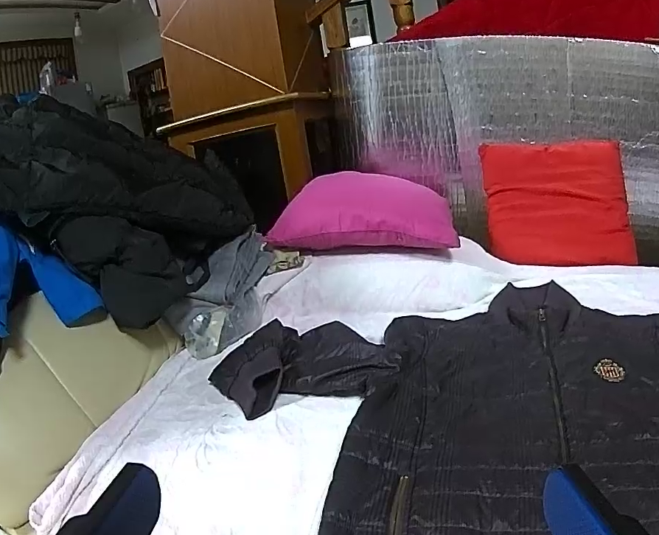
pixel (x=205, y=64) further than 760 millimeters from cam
Yes.

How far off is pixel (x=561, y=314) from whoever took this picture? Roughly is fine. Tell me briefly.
671 millimeters or so.

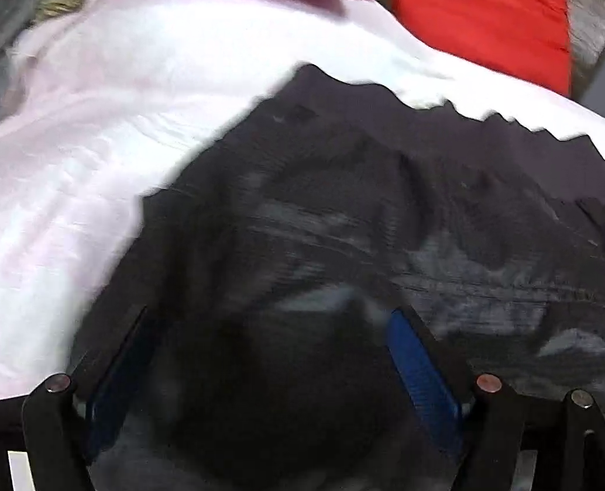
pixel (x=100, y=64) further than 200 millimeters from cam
Yes.

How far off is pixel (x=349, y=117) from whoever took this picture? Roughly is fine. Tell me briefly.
252 millimeters or so.

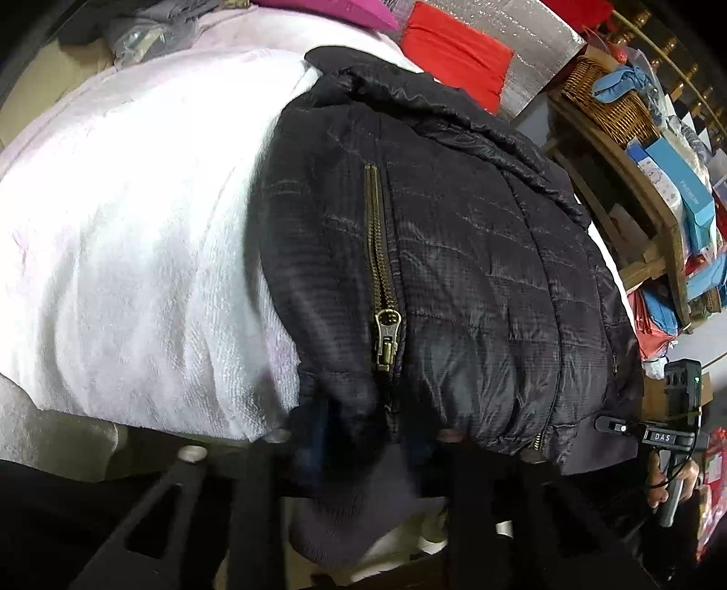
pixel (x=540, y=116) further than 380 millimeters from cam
Yes.

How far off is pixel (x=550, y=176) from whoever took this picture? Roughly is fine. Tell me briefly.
301 millimeters or so.

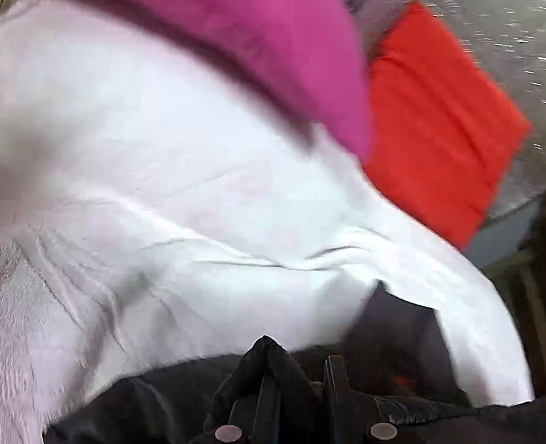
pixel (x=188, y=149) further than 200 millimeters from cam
Yes.

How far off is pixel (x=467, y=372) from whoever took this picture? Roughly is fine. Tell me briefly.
366 millimeters or so.

